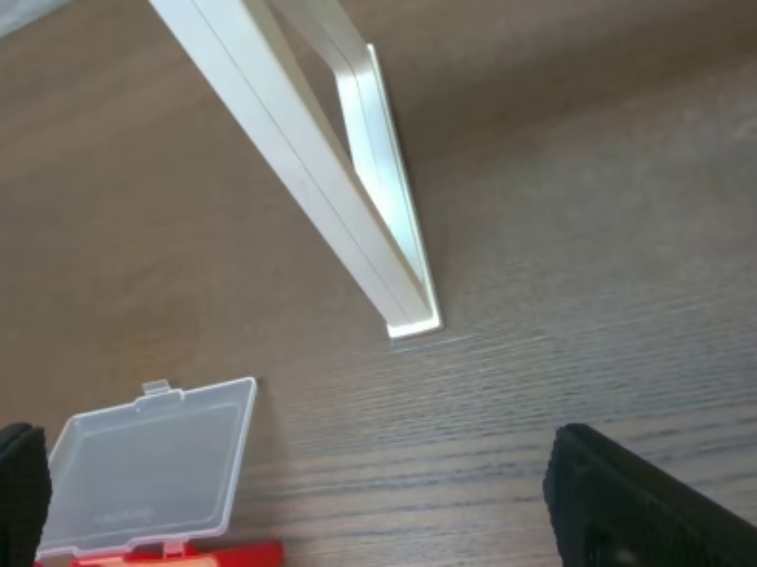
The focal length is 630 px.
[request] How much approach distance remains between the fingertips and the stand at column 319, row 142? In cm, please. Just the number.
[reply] 11.6
